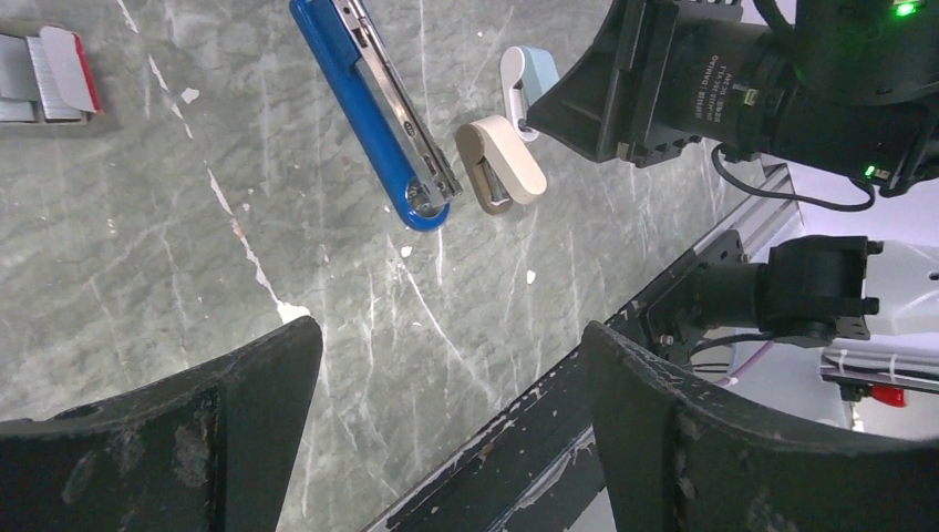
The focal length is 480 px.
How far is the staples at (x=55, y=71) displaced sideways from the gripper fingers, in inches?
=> left 6.5 inches
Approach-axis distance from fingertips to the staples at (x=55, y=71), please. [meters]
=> 0.104 meters
